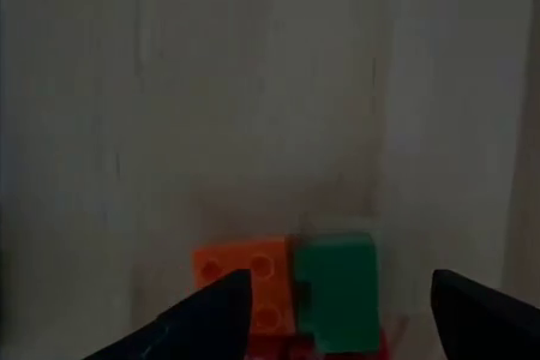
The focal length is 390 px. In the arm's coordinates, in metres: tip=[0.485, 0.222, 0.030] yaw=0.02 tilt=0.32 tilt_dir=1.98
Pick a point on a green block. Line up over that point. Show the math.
Green block: at (335, 258)
Where the gripper would land: (346, 284)
Error right in the image: about -0.003 m
Error up in the image: about 0.007 m
Image right, in the arm's axes = (cos(yaw), sin(yaw)) = (cos(0.02), sin(0.02)) = (1.000, 0.020)
Image up, in the arm's axes = (-sin(yaw), cos(yaw)) = (-0.020, 1.000)
Move = error right * image right + error up * image up = -0.003 * (1.000, 0.020) + 0.007 * (-0.020, 1.000) = (-0.003, 0.007) m
Goal = tip + move = (0.485, 0.222) + (-0.003, 0.007) = (0.482, 0.229) m
Distance to move = sqrt((-0.003)^2 + 0.007^2) = 0.008 m
Lined up before the move (within 0.02 m)? 0.008 < 0.02, so yes
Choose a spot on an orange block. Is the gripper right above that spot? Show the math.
Orange block: at (263, 256)
Where the gripper would land: (346, 284)
Error right in the image: about -0.026 m
Error up in the image: about 0.007 m
Image right, in the arm's axes = (cos(yaw), sin(yaw)) = (cos(0.02), sin(0.02)) = (1.000, 0.020)
Image up, in the arm's axes = (-sin(yaw), cos(yaw)) = (-0.020, 1.000)
Move = error right * image right + error up * image up = -0.026 * (1.000, 0.020) + 0.007 * (-0.020, 1.000) = (-0.026, 0.006) m
Goal = tip + move = (0.485, 0.222) + (-0.026, 0.006) = (0.459, 0.228) m
Distance to move = sqrt((-0.026)^2 + 0.006^2) = 0.027 m
Lined up (within 0.02 m)? 0.027 >= 0.02, so no
